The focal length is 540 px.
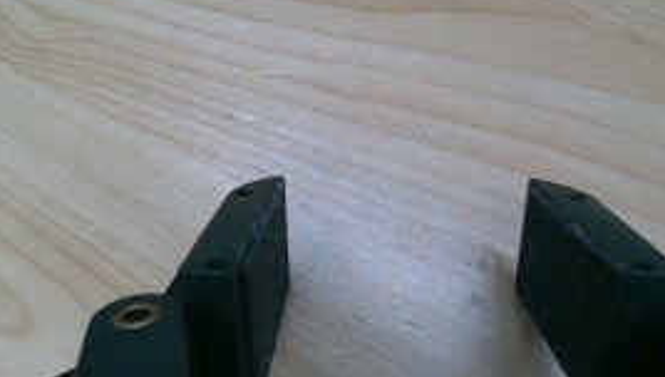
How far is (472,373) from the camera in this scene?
0.318 feet

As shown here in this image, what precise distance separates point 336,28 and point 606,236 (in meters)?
0.10

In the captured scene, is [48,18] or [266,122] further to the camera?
[48,18]

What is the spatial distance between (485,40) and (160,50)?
0.08 meters

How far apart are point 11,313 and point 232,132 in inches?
2.28

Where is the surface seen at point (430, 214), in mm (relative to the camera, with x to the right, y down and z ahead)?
(21, 6, 114)

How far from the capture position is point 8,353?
10.3cm

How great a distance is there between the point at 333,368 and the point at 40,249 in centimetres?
6.6

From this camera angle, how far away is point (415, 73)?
0.14m

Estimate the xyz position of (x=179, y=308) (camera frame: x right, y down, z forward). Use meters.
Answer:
(-0.018, 0.015, 0.066)

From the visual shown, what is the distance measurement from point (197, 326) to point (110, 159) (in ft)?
0.23

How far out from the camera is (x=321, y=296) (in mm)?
106

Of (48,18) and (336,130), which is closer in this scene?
(336,130)

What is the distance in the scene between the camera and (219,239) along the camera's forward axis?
0.07m

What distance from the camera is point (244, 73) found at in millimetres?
137

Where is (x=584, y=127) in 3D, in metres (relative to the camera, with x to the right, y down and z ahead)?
(0.059, -0.014, 0.124)

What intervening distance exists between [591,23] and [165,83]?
4.45 inches

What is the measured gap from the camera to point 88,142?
0.13m

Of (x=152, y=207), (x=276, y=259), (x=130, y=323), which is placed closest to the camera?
(x=130, y=323)

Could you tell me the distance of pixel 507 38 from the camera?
140mm

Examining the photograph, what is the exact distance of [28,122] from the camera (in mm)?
132

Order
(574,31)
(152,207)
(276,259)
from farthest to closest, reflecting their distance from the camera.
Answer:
(574,31) > (152,207) > (276,259)

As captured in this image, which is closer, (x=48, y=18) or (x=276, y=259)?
(x=276, y=259)
